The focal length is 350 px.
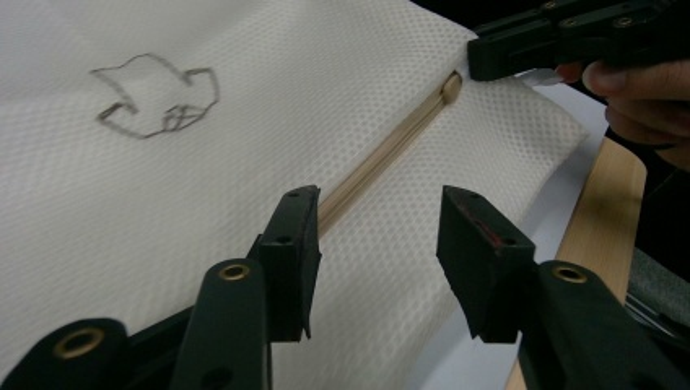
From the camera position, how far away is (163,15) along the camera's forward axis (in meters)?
0.247

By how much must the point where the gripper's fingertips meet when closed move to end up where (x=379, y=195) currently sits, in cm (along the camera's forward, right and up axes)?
(6.1, 0.8, 0.7)

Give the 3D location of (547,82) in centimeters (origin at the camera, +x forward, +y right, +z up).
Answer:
(21.9, 12.6, 7.1)

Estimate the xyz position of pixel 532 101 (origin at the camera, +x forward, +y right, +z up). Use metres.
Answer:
(0.205, 0.109, 0.055)

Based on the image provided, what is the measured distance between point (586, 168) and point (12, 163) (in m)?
0.372

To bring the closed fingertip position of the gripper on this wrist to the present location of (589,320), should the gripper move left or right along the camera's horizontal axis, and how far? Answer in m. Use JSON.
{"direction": "right", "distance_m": 0.031}

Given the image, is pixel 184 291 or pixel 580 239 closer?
pixel 184 291

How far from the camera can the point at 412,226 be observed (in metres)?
0.166

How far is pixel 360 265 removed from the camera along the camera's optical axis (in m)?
0.155

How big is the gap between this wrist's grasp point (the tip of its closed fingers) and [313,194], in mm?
24

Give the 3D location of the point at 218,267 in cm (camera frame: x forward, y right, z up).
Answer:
(7.2, -2.6, -1.5)

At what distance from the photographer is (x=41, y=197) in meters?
0.154

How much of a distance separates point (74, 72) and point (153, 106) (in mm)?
50

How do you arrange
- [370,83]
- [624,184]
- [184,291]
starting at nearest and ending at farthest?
1. [184,291]
2. [370,83]
3. [624,184]

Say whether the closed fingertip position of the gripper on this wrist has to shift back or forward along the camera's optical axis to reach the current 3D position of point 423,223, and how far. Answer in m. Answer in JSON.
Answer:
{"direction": "forward", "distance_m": 0.055}

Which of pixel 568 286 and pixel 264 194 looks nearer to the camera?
pixel 568 286

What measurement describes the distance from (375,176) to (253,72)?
0.115m

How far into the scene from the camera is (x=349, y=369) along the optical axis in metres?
0.129

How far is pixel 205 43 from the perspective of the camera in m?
0.239

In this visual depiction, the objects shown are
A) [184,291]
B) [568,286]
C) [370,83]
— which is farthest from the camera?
[370,83]

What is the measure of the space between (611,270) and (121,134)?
304mm

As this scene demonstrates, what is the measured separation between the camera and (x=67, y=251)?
0.144 meters

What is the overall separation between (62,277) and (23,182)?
54 mm

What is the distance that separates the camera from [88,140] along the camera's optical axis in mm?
176

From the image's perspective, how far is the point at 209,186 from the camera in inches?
7.04

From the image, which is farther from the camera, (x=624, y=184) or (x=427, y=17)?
(x=624, y=184)

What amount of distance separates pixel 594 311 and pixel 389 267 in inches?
3.91
